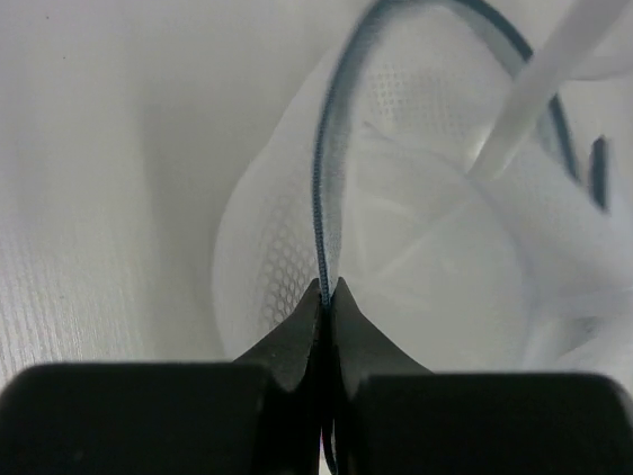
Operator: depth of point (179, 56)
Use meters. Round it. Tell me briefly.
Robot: The camera is separated from point (179, 56) by 0.21 m.
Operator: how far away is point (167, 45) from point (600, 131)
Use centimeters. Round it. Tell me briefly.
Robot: Point (600, 131) and point (167, 45) are 33 cm apart.
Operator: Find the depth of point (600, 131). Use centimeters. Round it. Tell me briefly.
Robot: Point (600, 131) lies at roughly 34 cm from the camera.
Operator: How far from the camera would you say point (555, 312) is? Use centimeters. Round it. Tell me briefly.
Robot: Looking through the camera, point (555, 312) is about 31 cm away.
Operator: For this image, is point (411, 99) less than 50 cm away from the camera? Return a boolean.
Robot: true
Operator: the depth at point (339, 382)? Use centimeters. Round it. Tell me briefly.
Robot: In this image, the depth of point (339, 382) is roughly 7 cm.
